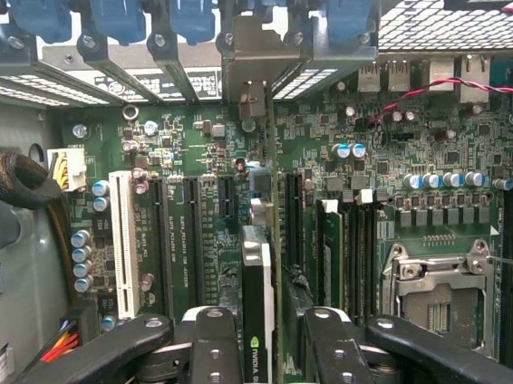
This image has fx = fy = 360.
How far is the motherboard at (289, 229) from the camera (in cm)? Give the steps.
True size ≈ 27.3 cm
Edges: (72, 256), (504, 204)
Size in the image = √((504 − 72)² + (256 − 204)²) = 435 px
Depth = focal length × true size / size in the image = 360 × 27.3 / 435 = 22.6 cm
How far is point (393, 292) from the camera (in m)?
0.225
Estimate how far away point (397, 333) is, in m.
0.095
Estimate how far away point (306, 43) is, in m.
0.107
